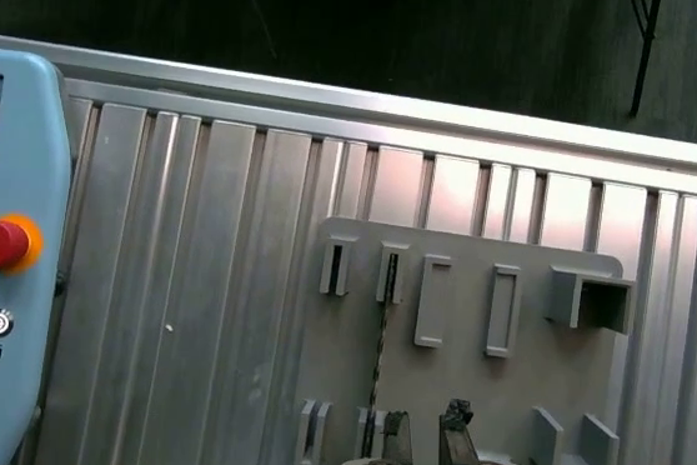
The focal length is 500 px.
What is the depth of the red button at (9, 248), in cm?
31.1
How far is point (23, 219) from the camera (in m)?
0.307
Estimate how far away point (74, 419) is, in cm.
33.5
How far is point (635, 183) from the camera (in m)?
0.346
